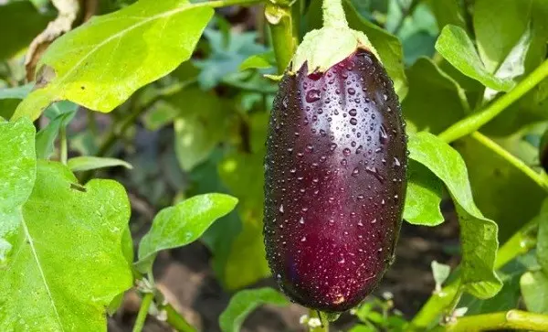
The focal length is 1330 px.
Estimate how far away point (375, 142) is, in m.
0.759
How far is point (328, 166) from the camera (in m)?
0.752
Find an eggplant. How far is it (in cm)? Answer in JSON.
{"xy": [333, 181], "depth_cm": 75.3}
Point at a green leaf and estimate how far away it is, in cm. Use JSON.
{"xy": [466, 213], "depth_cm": 84.8}
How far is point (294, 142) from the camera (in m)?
0.761
